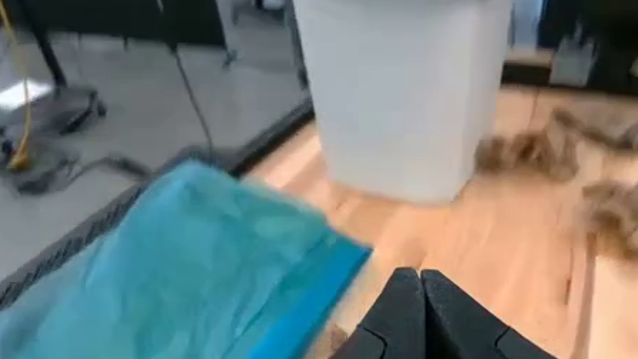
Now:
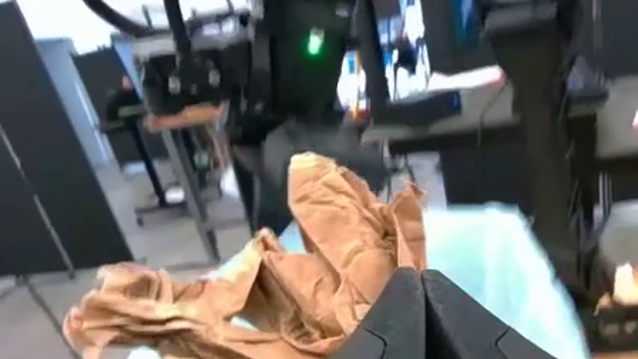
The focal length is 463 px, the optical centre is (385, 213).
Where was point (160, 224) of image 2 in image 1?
[254, 26]
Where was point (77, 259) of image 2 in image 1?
[178, 33]
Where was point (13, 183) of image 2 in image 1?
out of view
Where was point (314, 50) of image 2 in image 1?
out of view
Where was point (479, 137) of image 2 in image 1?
out of view
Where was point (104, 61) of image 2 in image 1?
out of view
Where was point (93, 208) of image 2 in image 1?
out of view
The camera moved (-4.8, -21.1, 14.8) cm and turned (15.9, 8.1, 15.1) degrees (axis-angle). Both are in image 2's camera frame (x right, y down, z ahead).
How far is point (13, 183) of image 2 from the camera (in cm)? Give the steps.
Match in image 1: out of view, so can't triangulate
Depth by eye ≈ 282.8 cm
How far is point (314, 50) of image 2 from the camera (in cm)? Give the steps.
Match in image 1: out of view, so can't triangulate
Depth by eye ≈ 24.7 cm
